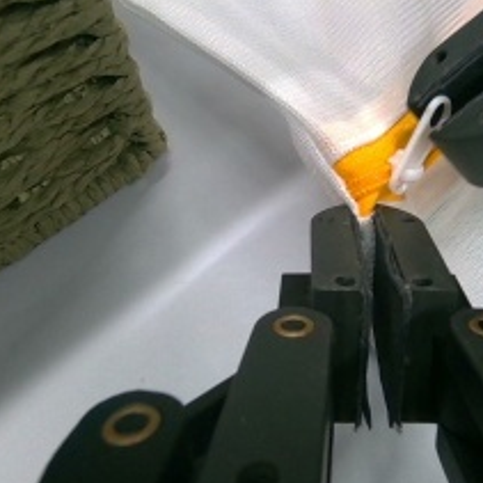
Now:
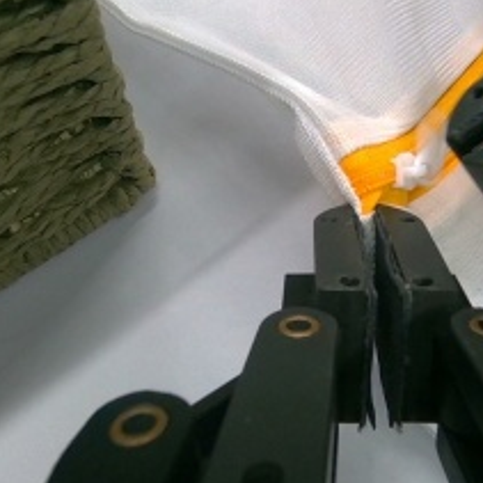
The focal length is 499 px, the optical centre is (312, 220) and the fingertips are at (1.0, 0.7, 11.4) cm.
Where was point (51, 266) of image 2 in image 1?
[64, 235]
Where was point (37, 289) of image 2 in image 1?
[52, 258]
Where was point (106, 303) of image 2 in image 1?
[123, 271]
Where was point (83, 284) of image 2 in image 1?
[98, 254]
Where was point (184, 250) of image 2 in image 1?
[200, 216]
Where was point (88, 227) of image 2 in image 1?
[99, 196]
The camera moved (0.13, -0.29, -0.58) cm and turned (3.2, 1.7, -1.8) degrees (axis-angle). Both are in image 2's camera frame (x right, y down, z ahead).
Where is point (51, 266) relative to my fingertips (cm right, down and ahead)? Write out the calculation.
Match in image 1: (64, 235)
Lens distortion: small
With the camera's turn undone = (64, 235) rotated by (-3.2, -1.7, 1.8) degrees = (44, 255)
Parallax in y = 255 - 266 = -11 px
Pixels from centre = 255 - 220 = 35 px
Depth = (focal length * move down - pixels from centre * move ahead) / parallax = (499 * (-0.29) - 35 * (-0.58)) / (-11) = (-144.71 - (-20.3)) / (-11) = -124.41 / (-11) = 11.3 cm
Right of the camera = (x - centre x) * depth / focal length = (51 - 312) * 11.3 / 499 = -5.9 cm
Down from the camera = (y - centre y) * depth / focal length = (266 - 220) * 11.3 / 499 = 1.0 cm
Offset = (right, down, depth) - fingertips = (-5.9, 1.0, 11.3) - (1.0, 0.7, 11.4) = (-6.9, 0.3, -0.1) cm
Between the fingers? no
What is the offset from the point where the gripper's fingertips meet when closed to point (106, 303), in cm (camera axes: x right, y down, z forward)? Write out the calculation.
Match in image 1: (123, 271)
Lens distortion: small
With the camera's turn undone = (123, 271) rotated by (-3.2, -1.7, 1.8) degrees = (102, 294)
Parallax in y = 294 - 303 = -9 px, too small to triangulate
Depth by eye ~ 12.0 cm
Right of the camera = (x - centre x) * depth / focal length = (106 - 312) * 12.0 / 499 = -5.0 cm
Down from the camera = (y - centre y) * depth / focal length = (303 - 220) * 12.0 / 499 = 2.0 cm
Offset = (right, down, depth) - fingertips = (-5.0, 2.0, 12.0) - (1.0, 0.7, 11.4) = (-6.0, 1.3, 0.6) cm
Between the fingers? no
